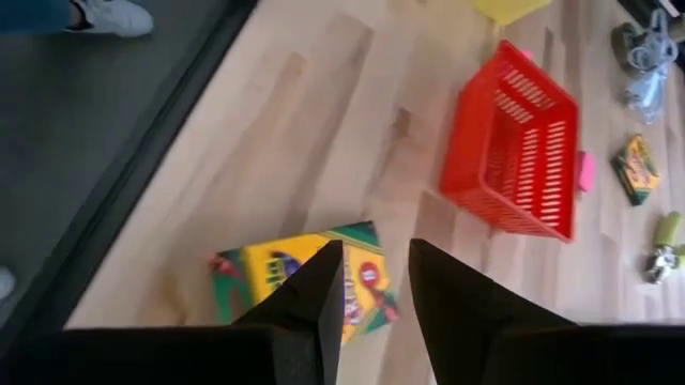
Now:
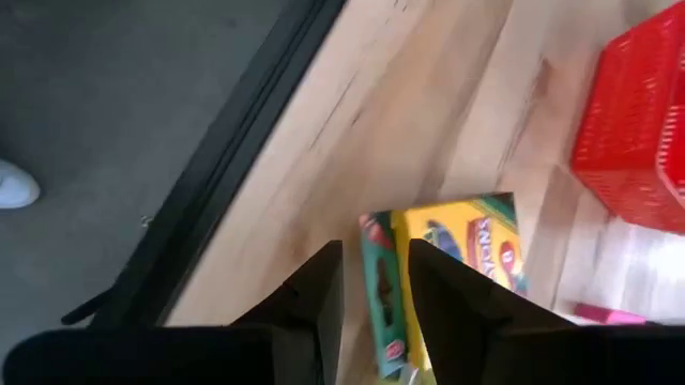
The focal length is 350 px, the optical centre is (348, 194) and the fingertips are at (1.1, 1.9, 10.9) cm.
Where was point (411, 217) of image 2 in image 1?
[253, 251]
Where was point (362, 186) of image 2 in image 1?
[224, 232]
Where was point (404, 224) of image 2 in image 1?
[247, 257]
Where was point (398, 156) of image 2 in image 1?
[258, 204]
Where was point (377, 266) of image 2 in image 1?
[231, 297]
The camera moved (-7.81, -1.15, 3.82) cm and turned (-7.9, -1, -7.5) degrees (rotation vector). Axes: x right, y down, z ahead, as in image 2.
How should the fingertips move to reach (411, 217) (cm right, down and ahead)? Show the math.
Same point in image 1: (253, 251)
Lens distortion: small
Corrected for the turn = (253, 251) rotated by (7.9, 1, 7.5) degrees = (257, 190)
Shift in x = 257 - 411 = -154 px
Pixels from centre = 257 - 348 = -91 px
Depth = (focal length * move right - pixels from centre * move ahead) / shift = (350 * (-7.81) - (-91) * 3.82) / (-154) = (-2733.5 - (-347.62)) / (-154) = -2385.88 / (-154) = 15.5 cm
Right of the camera = (x - centre x) * depth / focal length = (411 - 348) * 15.5 / 350 = 2.8 cm
Down from the camera = (y - centre y) * depth / focal length = (217 - 194) * 15.5 / 350 = 1.0 cm
From the fingertips = (right, down, depth) - fingertips = (2.8, 1.0, 15.5) - (1.1, 1.9, 10.9) = (1.7, -0.9, 4.6) cm
If I closed now, would that point be between the fingertips? no
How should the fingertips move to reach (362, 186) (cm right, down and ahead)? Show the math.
Same point in image 1: (224, 232)
Lens distortion: small
Corrected for the turn = (224, 232) rotated by (7.9, 1, 7.5) degrees = (230, 168)
Shift in x = 230 - 362 = -132 px
Pixels from centre = 230 - 348 = -118 px
Depth = (focal length * move right - pixels from centre * move ahead) / shift = (350 * (-7.81) - (-118) * 3.82) / (-132) = (-2733.5 - (-450.76)) / (-132) = -2282.74 / (-132) = 17.3 cm
Right of the camera = (x - centre x) * depth / focal length = (362 - 348) * 17.3 / 350 = 0.7 cm
Down from the camera = (y - centre y) * depth / focal length = (186 - 194) * 17.3 / 350 = -0.4 cm
From the fingertips = (right, down, depth) - fingertips = (0.7, -0.4, 17.3) - (1.1, 1.9, 10.9) = (-0.4, -2.3, 6.4) cm
If I closed now, would that point be between the fingertips? no
